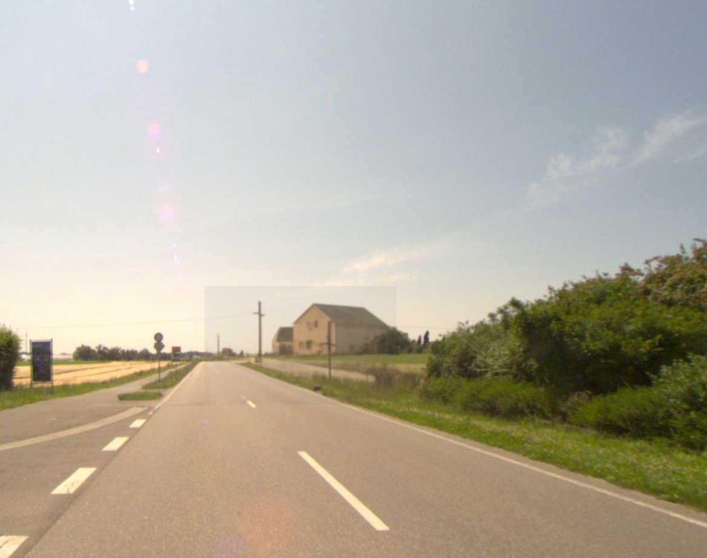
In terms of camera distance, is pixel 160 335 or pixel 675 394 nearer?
pixel 675 394

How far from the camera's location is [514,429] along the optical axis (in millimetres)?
12884

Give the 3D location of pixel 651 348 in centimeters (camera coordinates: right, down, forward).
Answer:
(517, 141, 1207)

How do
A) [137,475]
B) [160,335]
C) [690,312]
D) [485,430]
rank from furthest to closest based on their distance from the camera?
[160,335]
[690,312]
[485,430]
[137,475]

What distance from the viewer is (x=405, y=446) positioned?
1057 centimetres

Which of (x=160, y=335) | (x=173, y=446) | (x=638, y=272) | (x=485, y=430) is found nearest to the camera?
(x=173, y=446)

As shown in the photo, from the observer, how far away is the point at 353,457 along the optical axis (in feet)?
29.7

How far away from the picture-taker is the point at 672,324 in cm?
1282

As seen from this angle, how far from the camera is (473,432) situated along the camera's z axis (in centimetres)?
1146

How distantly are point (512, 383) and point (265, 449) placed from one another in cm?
825

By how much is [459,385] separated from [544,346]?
3.84 m

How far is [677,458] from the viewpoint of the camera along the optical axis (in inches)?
366

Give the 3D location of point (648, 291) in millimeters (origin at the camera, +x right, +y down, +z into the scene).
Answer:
(6442, 463, 15459)

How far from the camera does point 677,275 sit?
15610 mm

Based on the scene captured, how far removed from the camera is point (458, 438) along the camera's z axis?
11673 mm

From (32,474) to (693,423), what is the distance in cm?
962

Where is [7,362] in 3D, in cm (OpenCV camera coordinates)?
(-1646, 371, 2291)

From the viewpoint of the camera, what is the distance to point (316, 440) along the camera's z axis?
10725mm

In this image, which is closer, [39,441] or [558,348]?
[39,441]

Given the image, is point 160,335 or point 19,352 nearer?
point 19,352

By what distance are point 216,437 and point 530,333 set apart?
7323mm

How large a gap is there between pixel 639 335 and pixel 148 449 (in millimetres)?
10045

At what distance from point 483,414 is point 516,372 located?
69.3 inches
